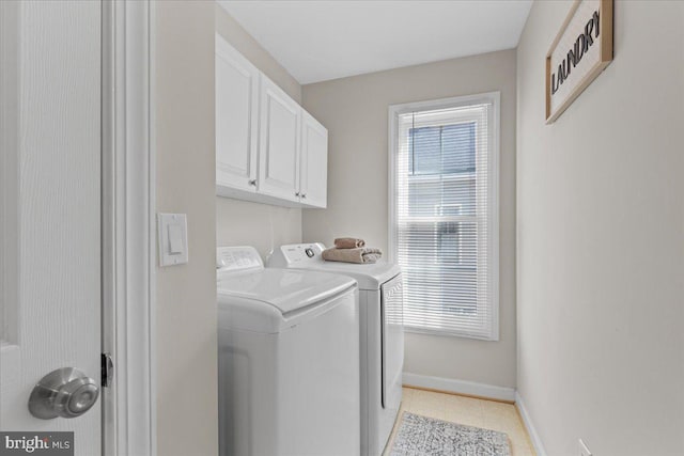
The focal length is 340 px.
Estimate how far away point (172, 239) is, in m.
0.754
